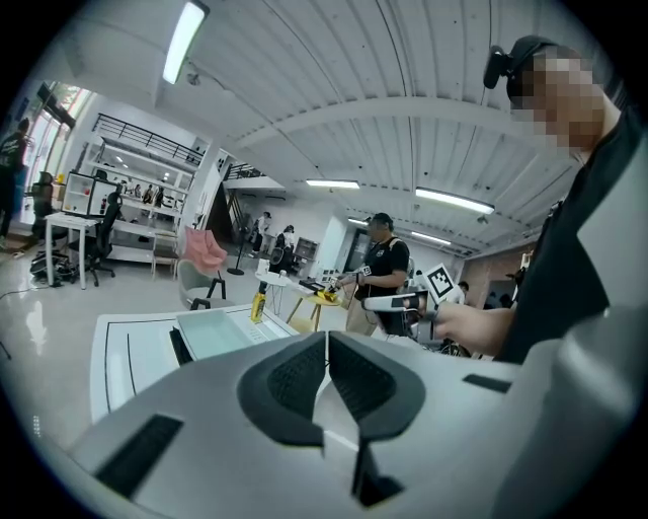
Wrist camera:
how much further back is the spot at column 369, row 123 compared to the spot at column 452, row 328
Roughly is fine. 1.3 meters.
Who's closer to the camera, the pan at column 219, row 331 or the spot at column 297, row 260? The pan at column 219, row 331.
What's the range from the camera to the spot at column 325, row 190? Roughly is fine. 4.2 meters.
How far into the scene is the spot at column 302, row 181, counting from the camera? Roughly is fine. 4.2 meters.
Find the distance between the spot at column 383, row 168 and the camera. Roughly is fine. 2.4 meters.
If you measured straight from the spot at column 297, row 260 to the pan at column 219, row 331 with a ruler, what would you get? Roughly is fine. 4.6 meters.
does the spot at column 448, row 311 exceed 0.5 meters in distance from the camera No.
